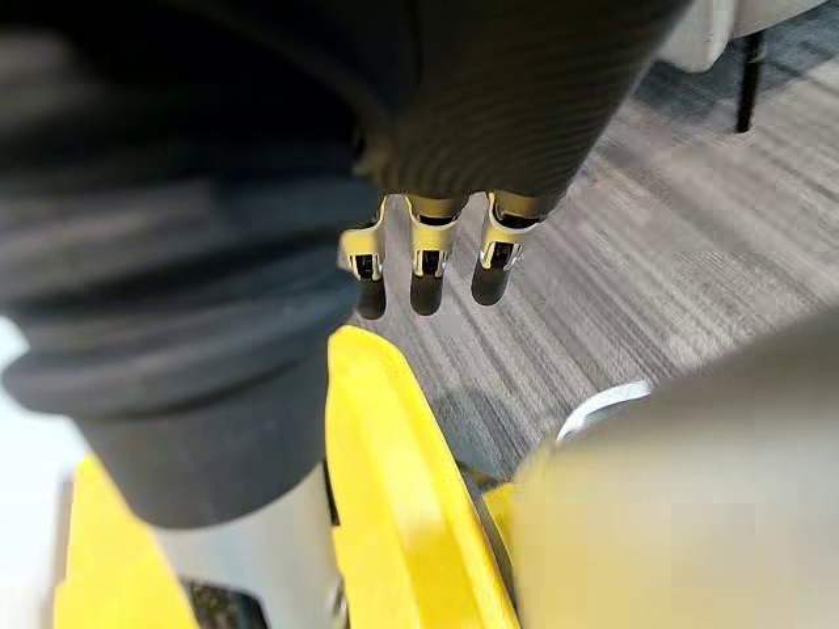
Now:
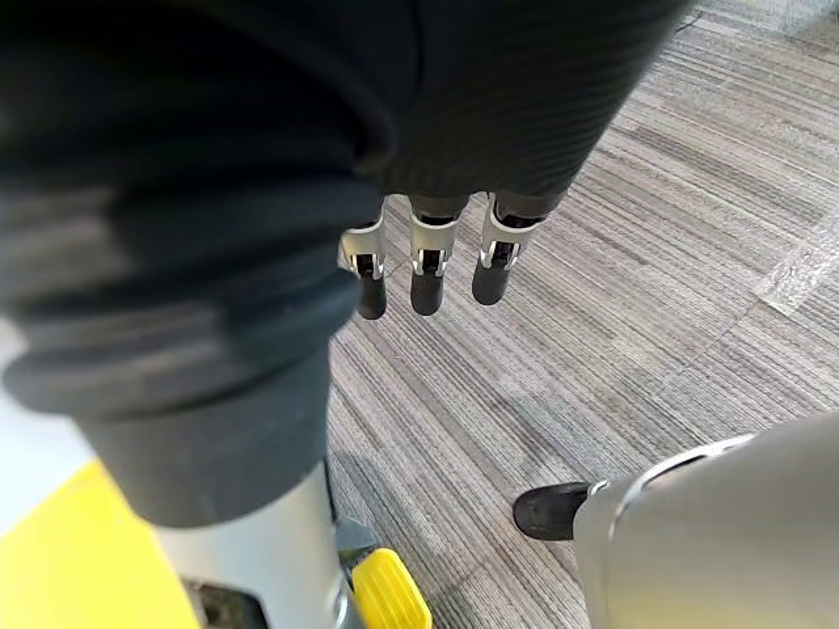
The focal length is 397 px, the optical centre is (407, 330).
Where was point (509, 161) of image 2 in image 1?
on the gripper
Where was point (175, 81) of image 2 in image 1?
on the gripper
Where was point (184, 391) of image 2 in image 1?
on the gripper
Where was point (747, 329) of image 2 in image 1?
out of view
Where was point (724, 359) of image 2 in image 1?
out of view
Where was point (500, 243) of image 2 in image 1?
on the gripper
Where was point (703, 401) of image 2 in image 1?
out of view
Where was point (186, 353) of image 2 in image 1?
on the gripper
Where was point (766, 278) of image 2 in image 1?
out of view
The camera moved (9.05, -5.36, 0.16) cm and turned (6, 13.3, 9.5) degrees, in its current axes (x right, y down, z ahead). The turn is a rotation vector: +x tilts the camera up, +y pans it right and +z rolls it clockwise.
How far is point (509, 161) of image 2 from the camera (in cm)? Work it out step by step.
Same point in image 1: it moves with the camera, so can't triangulate
Estimated depth ≈ 7.7 cm
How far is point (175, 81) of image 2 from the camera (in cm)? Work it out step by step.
Same point in image 1: it moves with the camera, so can't triangulate
Estimated depth ≈ 3.9 cm
